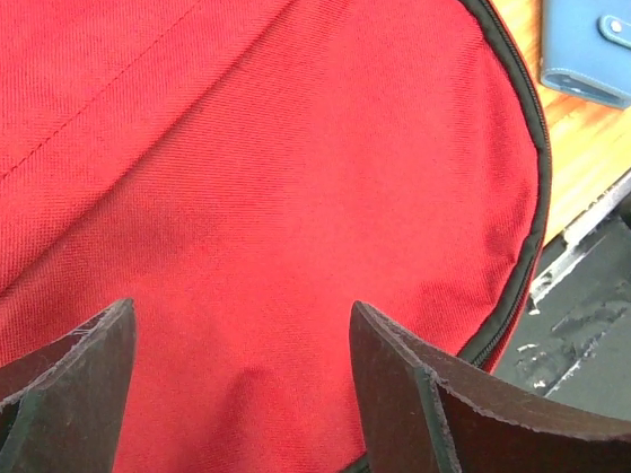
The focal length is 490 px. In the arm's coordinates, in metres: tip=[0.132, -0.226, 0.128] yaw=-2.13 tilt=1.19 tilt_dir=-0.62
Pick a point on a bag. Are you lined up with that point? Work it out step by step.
Bag: at (243, 152)
Spot straight below the gripper: (220, 334)
Offset right in the picture ≈ 0.006 m
Offset up in the picture ≈ 0.076 m
Picture right, in the arm's axes = (cos(yaw), sin(yaw)) = (cos(-2.13), sin(-2.13)) = (-0.531, -0.848)
Picture up, in the arm's axes = (-sin(yaw), cos(yaw)) = (0.848, -0.531)
Move = offset right × picture right + offset up × picture up = 0.006 × (-0.531, -0.848) + 0.076 × (0.848, -0.531) = (0.061, -0.045) m
Target = tip + move = (0.132, -0.226) + (0.061, -0.045) = (0.193, -0.271) m
Distance to move = √(0.061² + (-0.045)²) = 0.076 m
Lined up (within 0.02 m)? 0.076 ≥ 0.02, so no
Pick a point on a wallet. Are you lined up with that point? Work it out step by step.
Wallet: at (592, 49)
Spot straight below the gripper: (220, 334)
Offset right in the picture ≈ 0.271 m
Offset up in the picture ≈ 0.221 m
Picture right, in the arm's axes = (cos(yaw), sin(yaw)) = (cos(-2.13), sin(-2.13)) = (-0.531, -0.848)
Picture up, in the arm's axes = (-sin(yaw), cos(yaw)) = (0.848, -0.531)
Move = offset right × picture right + offset up × picture up = 0.271 × (-0.531, -0.848) + 0.221 × (0.848, -0.531) = (0.044, -0.347) m
Target = tip + move = (0.132, -0.226) + (0.044, -0.347) = (0.176, -0.573) m
Distance to move = √(0.044² + (-0.347)²) = 0.350 m
Lined up (within 0.02 m)? 0.350 ≥ 0.02, so no
